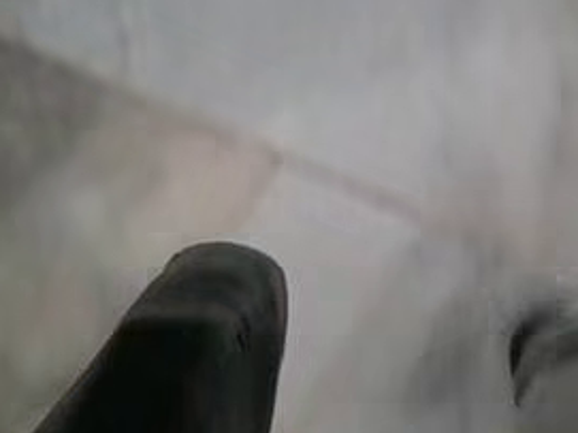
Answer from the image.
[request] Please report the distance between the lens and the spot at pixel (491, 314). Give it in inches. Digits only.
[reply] 23.8
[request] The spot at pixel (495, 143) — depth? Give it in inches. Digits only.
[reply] 23.6
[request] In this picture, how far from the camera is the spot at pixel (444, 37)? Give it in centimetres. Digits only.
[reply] 60.4
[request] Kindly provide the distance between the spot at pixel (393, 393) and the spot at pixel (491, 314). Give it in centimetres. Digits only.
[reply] 9.1
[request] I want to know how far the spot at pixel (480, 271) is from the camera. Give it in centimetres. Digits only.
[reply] 60.5
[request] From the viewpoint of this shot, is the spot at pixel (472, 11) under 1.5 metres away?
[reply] yep
